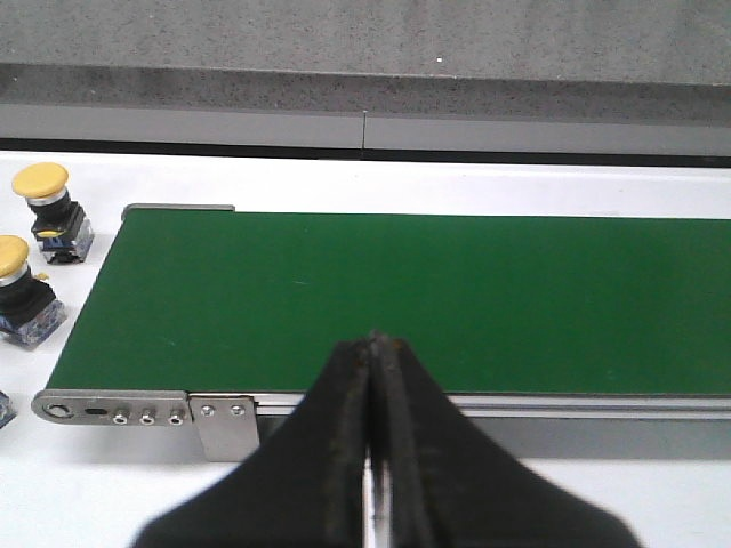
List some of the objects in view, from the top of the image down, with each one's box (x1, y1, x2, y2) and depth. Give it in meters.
1. bottle with yellow cap: [13, 162, 94, 264], 0.434 m
2. green metal box: [34, 209, 731, 424], 0.342 m
3. bottle with yellow cap: [0, 235, 66, 347], 0.383 m
4. bottle with yellow cap: [0, 392, 16, 428], 0.352 m

